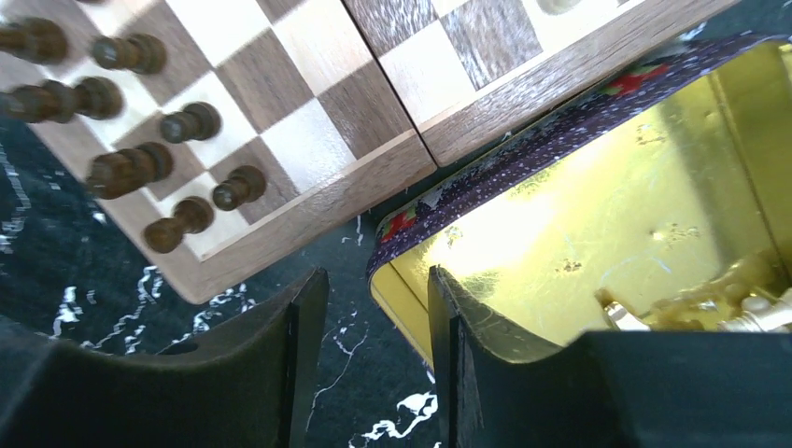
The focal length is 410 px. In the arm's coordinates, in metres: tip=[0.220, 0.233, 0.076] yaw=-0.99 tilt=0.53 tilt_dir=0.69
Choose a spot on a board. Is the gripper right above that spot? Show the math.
Board: pixel (271, 58)
Spot straight below the gripper: (379, 256)
Gap right in the picture ≈ -0.044 m
Gap up in the picture ≈ 0.075 m
Picture right, in the arm's axes = (cos(yaw), sin(yaw)) = (cos(-0.99), sin(-0.99)) = (0.549, -0.836)
Picture up, in the arm's axes = (-sin(yaw), cos(yaw)) = (0.836, 0.549)
Move = gap right · picture right + gap up · picture up = -0.044 · (0.549, -0.836) + 0.075 · (0.836, 0.549) = (0.039, 0.078) m
Target = tip + move = (0.220, 0.233) + (0.039, 0.078) = (0.259, 0.311) m
Distance to move = √(0.039² + 0.078²) = 0.087 m
Lined up (within 0.02 m)? 0.087 ≥ 0.02, so no
